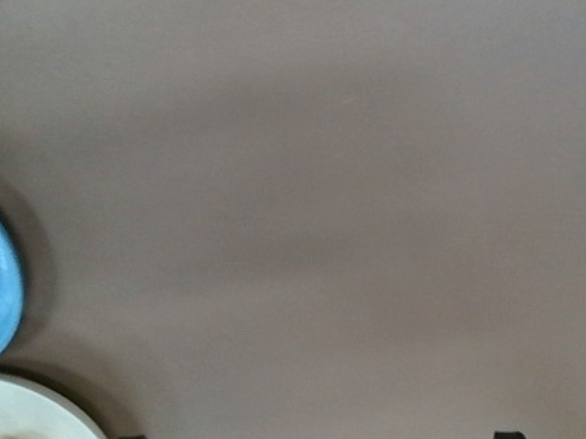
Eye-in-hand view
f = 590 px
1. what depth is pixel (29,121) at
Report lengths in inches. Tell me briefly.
The depth of pixel (29,121) is 17 inches.
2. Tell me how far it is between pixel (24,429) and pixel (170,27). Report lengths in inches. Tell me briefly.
From pixel (24,429) to pixel (170,27) it is 15 inches.
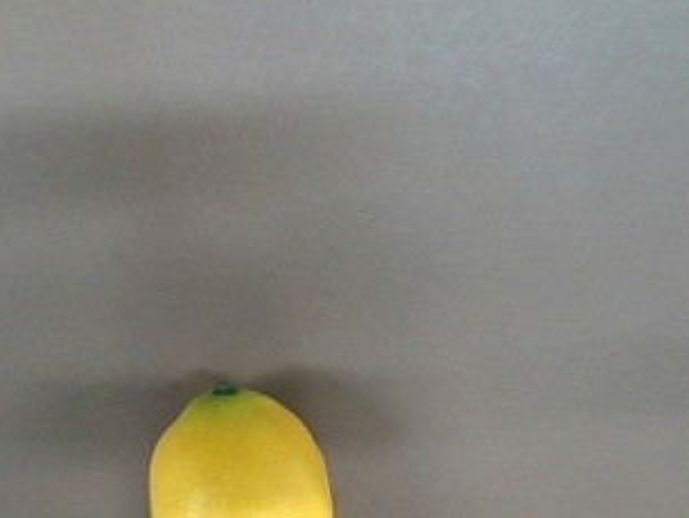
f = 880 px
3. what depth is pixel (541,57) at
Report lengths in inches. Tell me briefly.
The depth of pixel (541,57) is 11 inches.
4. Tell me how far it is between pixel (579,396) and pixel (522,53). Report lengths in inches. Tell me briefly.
From pixel (579,396) to pixel (522,53) it is 5 inches.
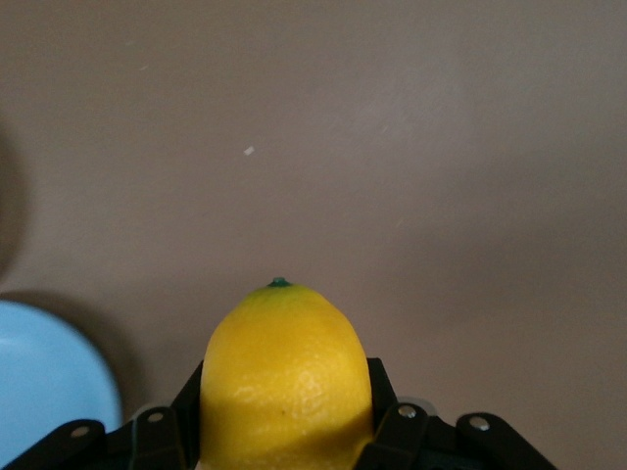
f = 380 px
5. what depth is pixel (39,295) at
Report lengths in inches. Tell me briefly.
The depth of pixel (39,295) is 12 inches.
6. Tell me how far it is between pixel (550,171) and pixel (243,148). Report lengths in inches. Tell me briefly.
From pixel (550,171) to pixel (243,148) it is 11 inches.
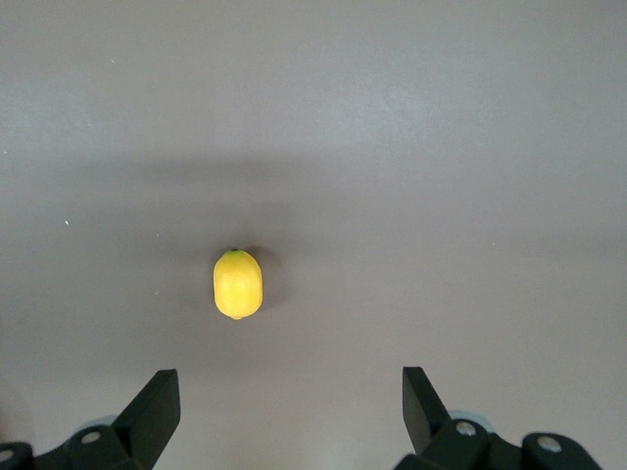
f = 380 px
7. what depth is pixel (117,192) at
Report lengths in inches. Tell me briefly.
The depth of pixel (117,192) is 19 inches.
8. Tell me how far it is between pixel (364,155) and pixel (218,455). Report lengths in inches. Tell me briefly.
From pixel (364,155) to pixel (218,455) it is 20 inches.
